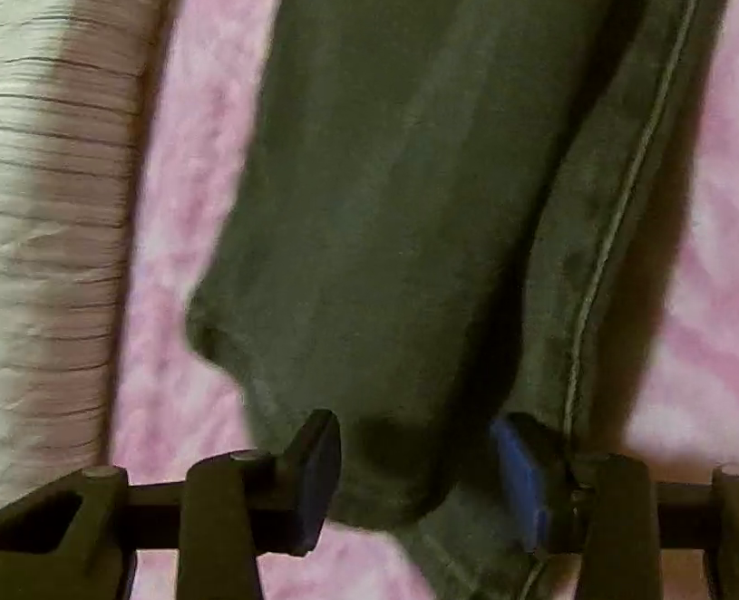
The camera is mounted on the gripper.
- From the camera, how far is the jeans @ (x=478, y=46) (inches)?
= 6.3
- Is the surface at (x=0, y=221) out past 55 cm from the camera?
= nope
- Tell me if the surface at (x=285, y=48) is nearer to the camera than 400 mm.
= yep
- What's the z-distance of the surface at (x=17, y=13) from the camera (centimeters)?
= 35.0
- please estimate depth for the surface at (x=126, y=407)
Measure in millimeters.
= 387
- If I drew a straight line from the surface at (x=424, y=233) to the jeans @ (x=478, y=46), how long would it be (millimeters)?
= 50
